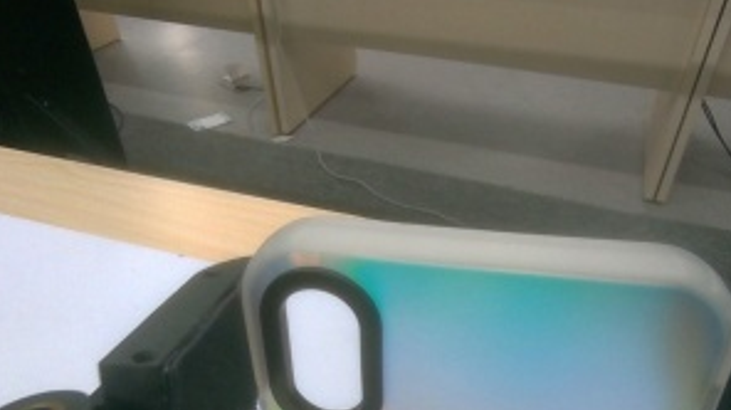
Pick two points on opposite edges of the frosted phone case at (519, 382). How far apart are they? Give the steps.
Actual span ≈ 6.7 cm
Endpoints: (260, 382), (722, 382)
Span in pixels = 722 − 260 = 462 px
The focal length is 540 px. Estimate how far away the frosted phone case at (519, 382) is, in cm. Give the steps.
Depth = focal length × actual span ÷ span in pixels = 540 × 6.7 ÷ 462 = 7.8 cm
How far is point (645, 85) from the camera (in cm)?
136.6
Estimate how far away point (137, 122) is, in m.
1.836
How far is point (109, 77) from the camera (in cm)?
212.3
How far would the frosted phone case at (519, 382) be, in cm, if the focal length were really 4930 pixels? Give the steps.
Depth = focal length × actual span ÷ span in pixels = 4930 × 6.7 ÷ 462 = 71.5 cm
